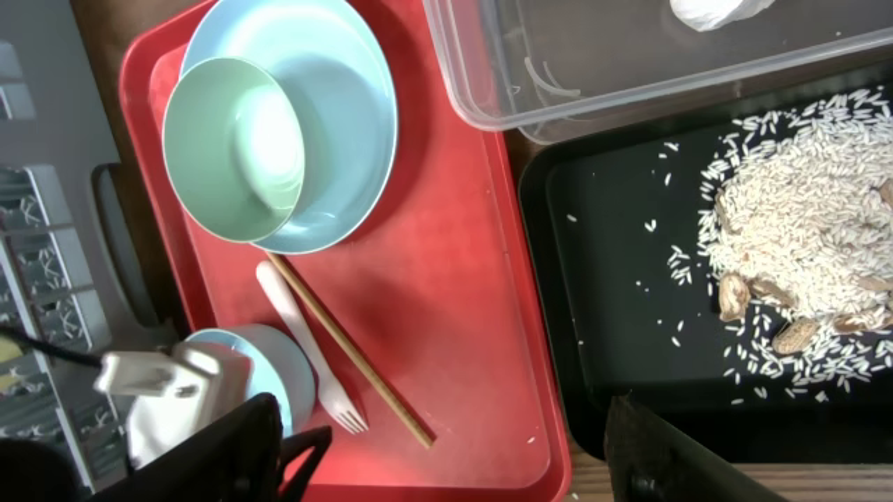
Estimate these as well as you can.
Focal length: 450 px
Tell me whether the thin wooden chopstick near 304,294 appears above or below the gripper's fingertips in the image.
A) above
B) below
A
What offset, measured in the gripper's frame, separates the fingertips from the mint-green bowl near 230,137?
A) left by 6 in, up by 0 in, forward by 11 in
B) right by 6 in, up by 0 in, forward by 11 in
A
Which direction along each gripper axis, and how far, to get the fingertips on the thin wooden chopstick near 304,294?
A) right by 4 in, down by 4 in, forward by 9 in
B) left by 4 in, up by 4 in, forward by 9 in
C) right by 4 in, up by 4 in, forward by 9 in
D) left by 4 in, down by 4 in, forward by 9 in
D
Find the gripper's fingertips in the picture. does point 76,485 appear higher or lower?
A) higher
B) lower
B
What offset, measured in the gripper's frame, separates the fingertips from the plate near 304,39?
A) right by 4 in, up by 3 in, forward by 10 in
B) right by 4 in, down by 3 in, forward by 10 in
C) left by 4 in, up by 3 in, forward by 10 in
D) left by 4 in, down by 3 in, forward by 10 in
C
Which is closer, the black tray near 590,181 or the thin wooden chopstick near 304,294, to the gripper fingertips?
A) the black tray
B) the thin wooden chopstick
A
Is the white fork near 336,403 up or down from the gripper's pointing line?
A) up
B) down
B
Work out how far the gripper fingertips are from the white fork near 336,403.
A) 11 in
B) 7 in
A
